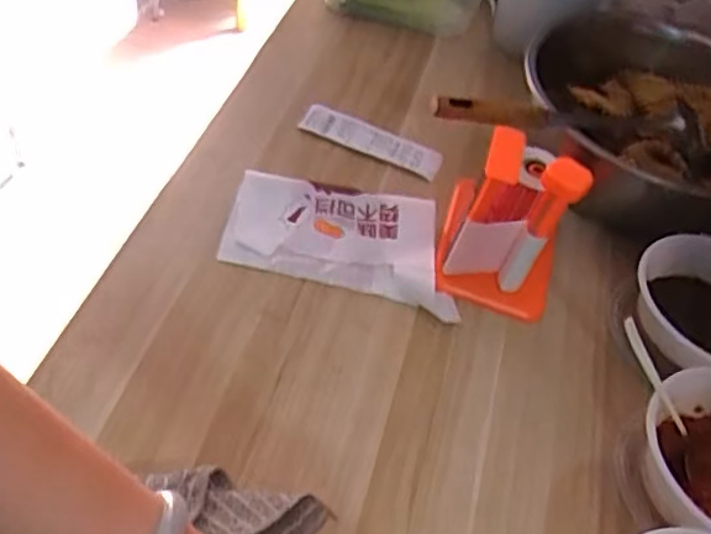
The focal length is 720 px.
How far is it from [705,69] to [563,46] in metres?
0.18

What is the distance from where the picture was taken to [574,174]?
633 millimetres

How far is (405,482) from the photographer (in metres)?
0.61

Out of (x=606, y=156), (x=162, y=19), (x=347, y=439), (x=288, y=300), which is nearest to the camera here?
(x=347, y=439)

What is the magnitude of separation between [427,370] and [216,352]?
0.20 metres

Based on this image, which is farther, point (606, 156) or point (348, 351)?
point (606, 156)

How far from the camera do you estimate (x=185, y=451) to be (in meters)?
0.60

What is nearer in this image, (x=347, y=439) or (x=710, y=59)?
(x=347, y=439)

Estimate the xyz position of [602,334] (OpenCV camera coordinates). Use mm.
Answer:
(260, 71, 774)

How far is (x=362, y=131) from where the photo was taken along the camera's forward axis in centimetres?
87.7

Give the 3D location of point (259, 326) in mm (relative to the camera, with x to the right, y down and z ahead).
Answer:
(-90, 56, 672)

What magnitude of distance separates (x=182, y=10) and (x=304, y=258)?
1.72 meters

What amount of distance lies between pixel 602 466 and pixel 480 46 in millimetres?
564

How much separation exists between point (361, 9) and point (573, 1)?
0.28 m

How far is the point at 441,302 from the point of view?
0.72 m

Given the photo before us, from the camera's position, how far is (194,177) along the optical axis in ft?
2.56

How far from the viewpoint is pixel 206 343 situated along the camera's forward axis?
65.5 centimetres

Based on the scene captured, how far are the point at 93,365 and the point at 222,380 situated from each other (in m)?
0.12

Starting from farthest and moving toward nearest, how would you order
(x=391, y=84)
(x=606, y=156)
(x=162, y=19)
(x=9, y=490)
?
(x=162, y=19) > (x=391, y=84) > (x=606, y=156) > (x=9, y=490)

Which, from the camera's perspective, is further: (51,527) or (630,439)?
(630,439)

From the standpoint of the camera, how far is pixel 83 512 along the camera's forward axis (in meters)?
0.32

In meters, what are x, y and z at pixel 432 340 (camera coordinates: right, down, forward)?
(0.074, 0.071, 0.702)

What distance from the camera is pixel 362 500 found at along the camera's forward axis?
0.60 m
